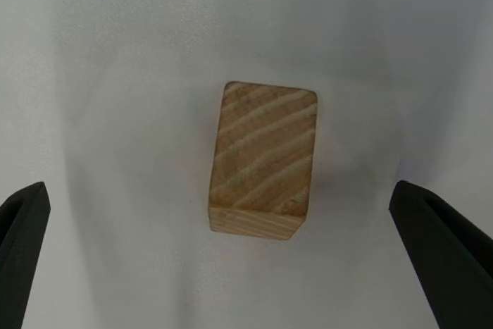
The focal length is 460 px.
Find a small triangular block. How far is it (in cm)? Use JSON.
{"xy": [264, 160], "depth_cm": 11.7}
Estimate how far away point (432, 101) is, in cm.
11.5
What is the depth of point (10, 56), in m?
0.128
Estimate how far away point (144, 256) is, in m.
0.159
